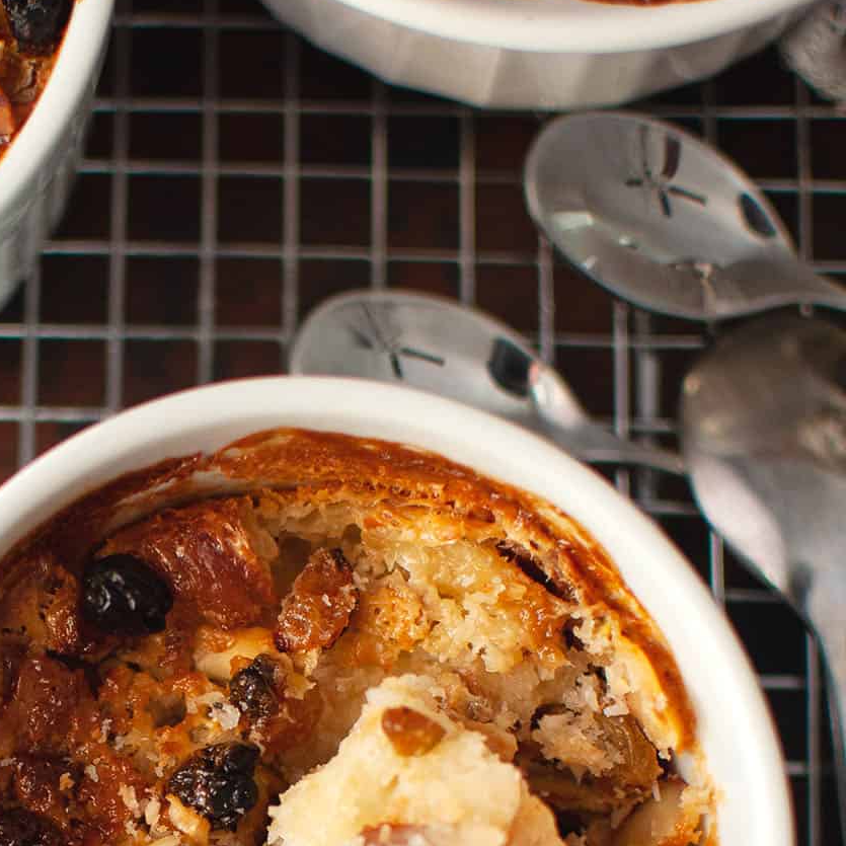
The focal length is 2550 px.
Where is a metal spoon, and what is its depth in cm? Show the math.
Location: (458, 368)
Edges: (312, 313), (682, 466)
Size in the image = sqrt((682 - 312)^2 + (466 - 313)^2) = 400 px
Actual size: about 4.7 cm
Depth = focal length * actual size / size in the image = 2550 * 4.7 / 400 = 30.0 cm
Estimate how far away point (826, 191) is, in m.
0.304
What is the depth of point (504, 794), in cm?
24.0
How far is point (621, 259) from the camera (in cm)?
29.7
